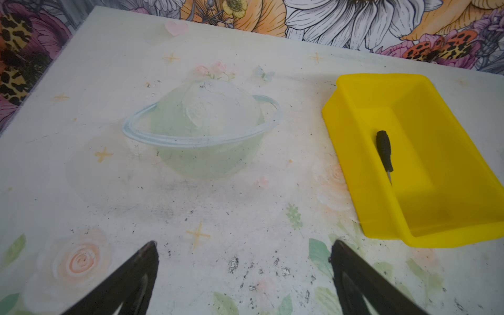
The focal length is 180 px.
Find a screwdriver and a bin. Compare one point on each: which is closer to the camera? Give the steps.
Screwdriver: pixel (384, 151), depth ≈ 31.0 cm
Bin: pixel (354, 168), depth ≈ 27.0 cm
Compare the depths: 27.0 < 31.0
Closer to the camera: bin
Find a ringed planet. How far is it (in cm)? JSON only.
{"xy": [201, 128], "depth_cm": 30.9}
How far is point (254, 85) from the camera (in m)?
0.363
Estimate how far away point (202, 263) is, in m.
0.229
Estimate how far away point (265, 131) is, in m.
0.321
